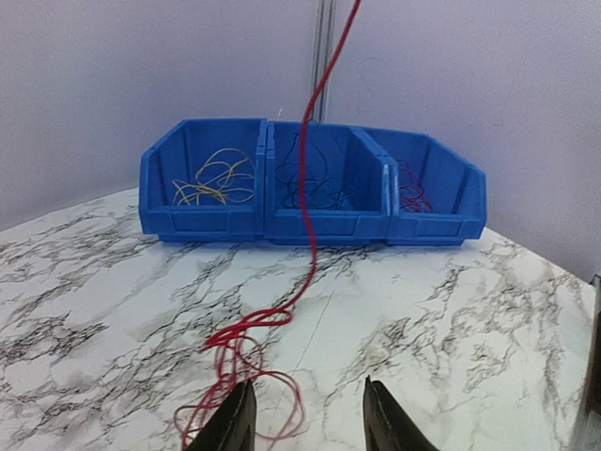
The bins near (202,223) — depth?
[1] 36.0 centimetres [2] 74.5 centimetres
=> 1
Which is farther away in this picture, the worktop near (488,310) or the spot at pixel (358,80)?
[1] the spot at pixel (358,80) [2] the worktop near (488,310)
=> 1
Let me check the distance from the bins near (202,223) to the spot at pixel (72,317).
[1] 18.6 centimetres [2] 10.6 centimetres
=> 1
Tell me the distance from the camera to the spot at pixel (122,182).
[1] 53.3 centimetres [2] 24.7 centimetres
=> 1
Tell me how far it is between the worktop near (488,310) and the spot at pixel (122,182).
[1] 35.7 centimetres [2] 197.4 centimetres [3] 111.6 centimetres [4] 63.1 centimetres
=> 4
